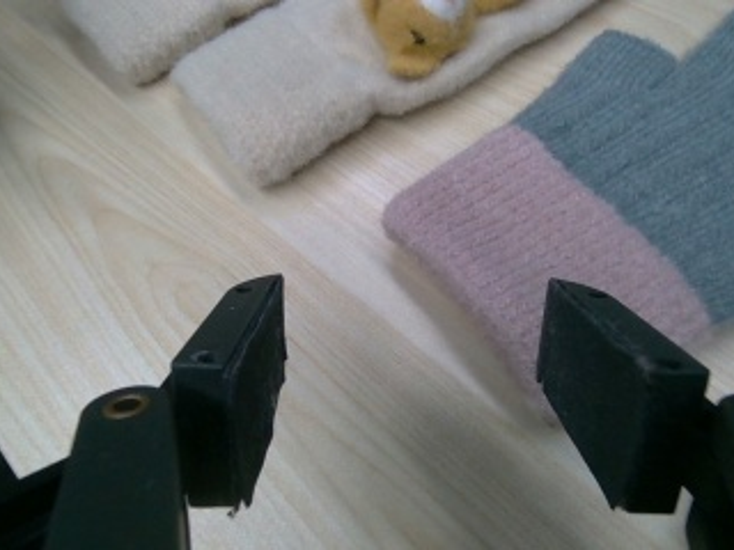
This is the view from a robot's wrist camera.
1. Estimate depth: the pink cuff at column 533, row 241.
0.137 meters
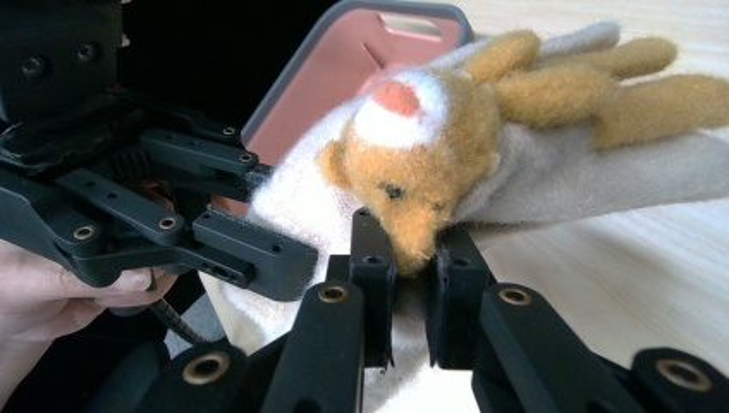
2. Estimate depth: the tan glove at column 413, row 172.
0.081 meters
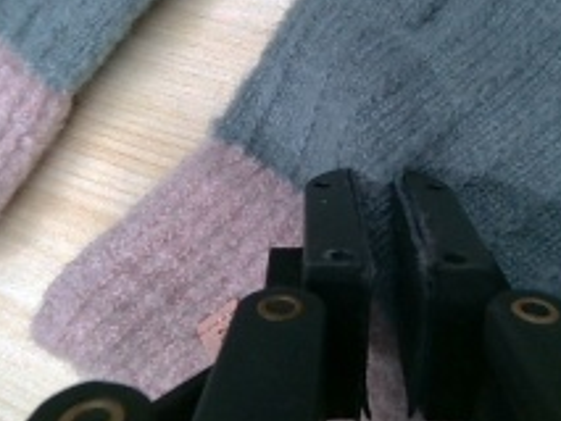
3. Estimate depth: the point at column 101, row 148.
0.140 meters
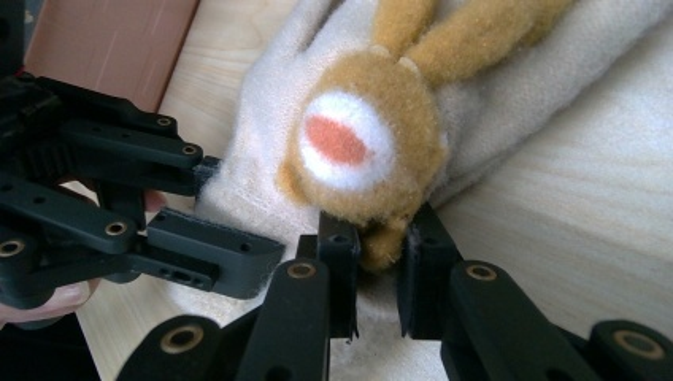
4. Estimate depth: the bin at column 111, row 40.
0.206 meters
